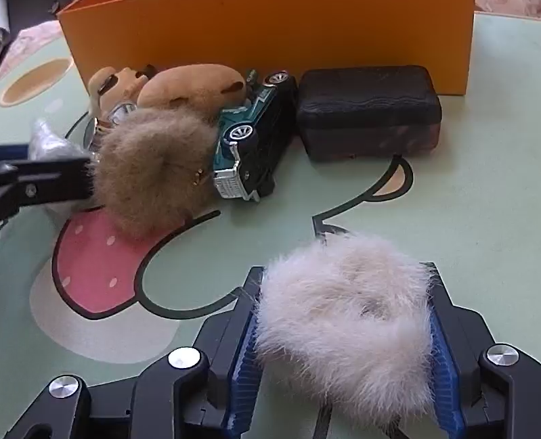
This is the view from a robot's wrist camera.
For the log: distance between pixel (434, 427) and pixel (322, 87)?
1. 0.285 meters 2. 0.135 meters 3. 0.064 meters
2
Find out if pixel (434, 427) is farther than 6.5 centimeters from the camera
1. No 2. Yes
2
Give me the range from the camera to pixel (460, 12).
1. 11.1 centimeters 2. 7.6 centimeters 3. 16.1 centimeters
3
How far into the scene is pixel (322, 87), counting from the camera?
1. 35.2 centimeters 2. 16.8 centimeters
2
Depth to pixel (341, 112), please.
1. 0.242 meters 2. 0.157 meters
2
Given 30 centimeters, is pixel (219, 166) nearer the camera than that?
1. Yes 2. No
1
